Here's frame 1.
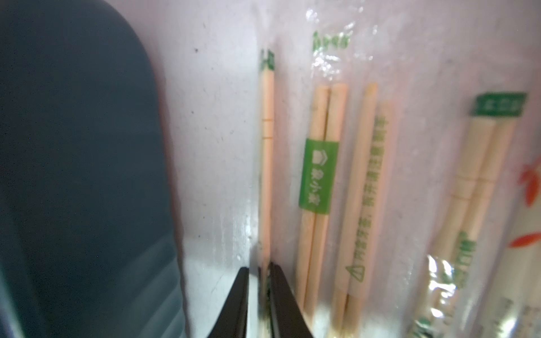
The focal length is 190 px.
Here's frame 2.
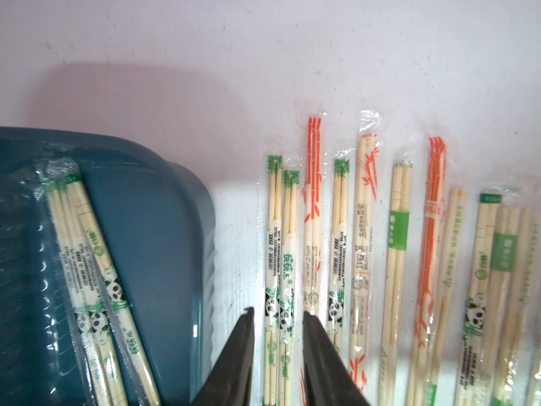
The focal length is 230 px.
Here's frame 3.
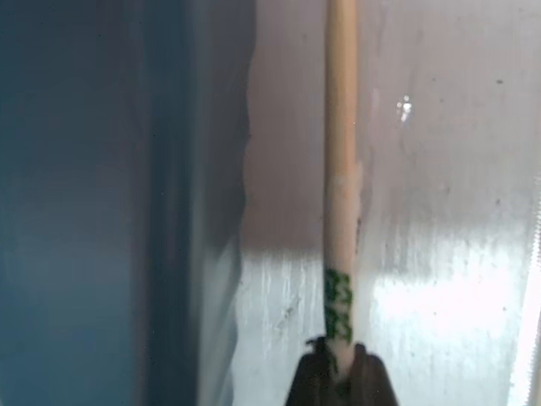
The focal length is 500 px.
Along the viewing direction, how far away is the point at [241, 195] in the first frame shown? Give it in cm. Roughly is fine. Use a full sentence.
Judging by eye, the point at [241, 195] in the first frame shown is 9 cm from the camera.
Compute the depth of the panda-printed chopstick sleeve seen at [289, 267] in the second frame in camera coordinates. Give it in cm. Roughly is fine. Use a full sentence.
The scene depth at the panda-printed chopstick sleeve seen at [289, 267] in the second frame is 18 cm.
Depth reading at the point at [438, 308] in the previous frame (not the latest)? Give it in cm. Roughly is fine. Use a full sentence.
The distance between the camera and the point at [438, 308] in the previous frame (not the latest) comes out to 17 cm.
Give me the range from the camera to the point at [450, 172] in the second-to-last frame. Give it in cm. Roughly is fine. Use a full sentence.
The range from the camera to the point at [450, 172] in the second-to-last frame is 16 cm.
